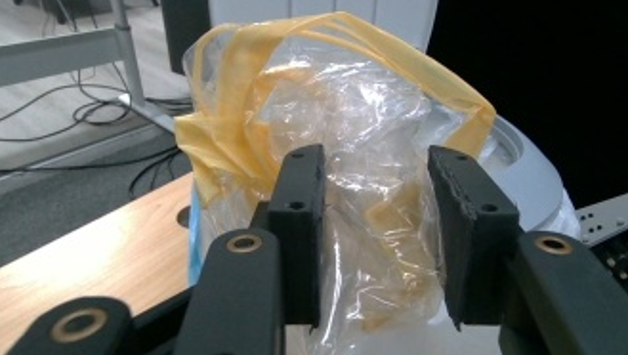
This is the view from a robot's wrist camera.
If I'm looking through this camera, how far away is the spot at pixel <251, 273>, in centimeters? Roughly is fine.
7 centimeters.
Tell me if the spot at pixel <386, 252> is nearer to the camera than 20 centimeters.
Yes.
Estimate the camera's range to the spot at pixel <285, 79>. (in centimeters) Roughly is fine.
14 centimeters.
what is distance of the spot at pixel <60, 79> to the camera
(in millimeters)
2285 millimeters.
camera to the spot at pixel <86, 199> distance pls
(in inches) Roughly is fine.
60 inches.
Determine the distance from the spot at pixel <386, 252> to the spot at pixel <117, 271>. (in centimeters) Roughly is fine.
43 centimeters.
